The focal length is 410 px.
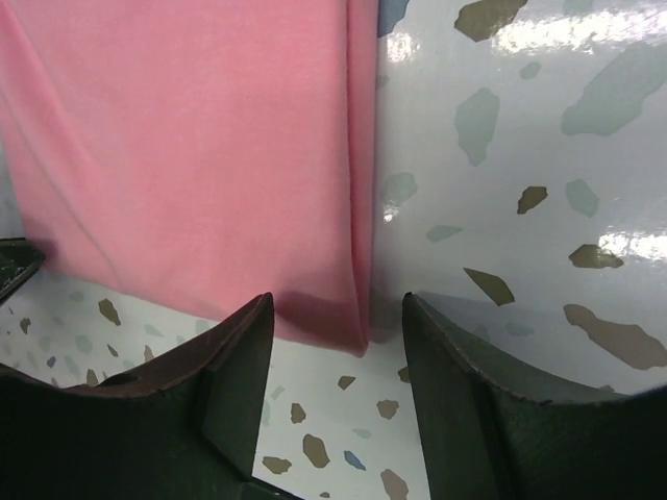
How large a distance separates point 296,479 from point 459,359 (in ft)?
0.530

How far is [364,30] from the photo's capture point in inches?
4.89

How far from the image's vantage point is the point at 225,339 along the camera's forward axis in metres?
0.101

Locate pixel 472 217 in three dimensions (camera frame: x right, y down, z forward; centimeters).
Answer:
(4.2, -1.3, 13.3)

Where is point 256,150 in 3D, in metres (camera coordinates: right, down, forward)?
(-0.029, -0.037, 0.142)

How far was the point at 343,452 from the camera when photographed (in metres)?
0.189

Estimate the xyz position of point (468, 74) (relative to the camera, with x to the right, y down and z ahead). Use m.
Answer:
(0.038, -0.054, 0.121)

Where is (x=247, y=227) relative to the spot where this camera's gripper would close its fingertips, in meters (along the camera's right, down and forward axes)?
(-0.034, -0.029, 0.003)

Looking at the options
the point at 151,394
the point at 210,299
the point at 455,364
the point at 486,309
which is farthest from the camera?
the point at 210,299

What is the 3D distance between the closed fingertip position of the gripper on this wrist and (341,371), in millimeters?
41

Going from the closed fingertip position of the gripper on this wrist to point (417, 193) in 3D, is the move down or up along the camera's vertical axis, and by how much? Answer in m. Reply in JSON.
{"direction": "up", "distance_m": 0.039}

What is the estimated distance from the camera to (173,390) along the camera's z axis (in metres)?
0.066

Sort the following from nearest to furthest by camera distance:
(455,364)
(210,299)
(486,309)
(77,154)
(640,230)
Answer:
(455,364), (640,230), (486,309), (210,299), (77,154)

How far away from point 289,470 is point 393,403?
0.081 m

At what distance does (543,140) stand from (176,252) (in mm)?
141

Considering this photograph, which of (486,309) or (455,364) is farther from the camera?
(486,309)

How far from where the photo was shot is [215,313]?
0.173 metres

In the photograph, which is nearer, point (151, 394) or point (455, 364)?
point (151, 394)

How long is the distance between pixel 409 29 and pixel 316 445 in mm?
178

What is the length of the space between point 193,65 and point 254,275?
81 mm

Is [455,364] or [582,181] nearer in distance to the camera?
[455,364]

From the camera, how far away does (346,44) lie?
0.123 m

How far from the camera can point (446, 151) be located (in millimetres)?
130

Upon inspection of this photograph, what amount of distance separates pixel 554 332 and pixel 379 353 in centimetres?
6.4

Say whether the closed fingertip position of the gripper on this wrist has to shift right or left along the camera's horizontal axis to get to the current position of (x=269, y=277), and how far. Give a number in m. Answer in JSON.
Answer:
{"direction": "left", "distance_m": 0.026}

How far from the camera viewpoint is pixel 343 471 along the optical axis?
0.632ft

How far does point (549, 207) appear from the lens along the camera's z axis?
12.2cm
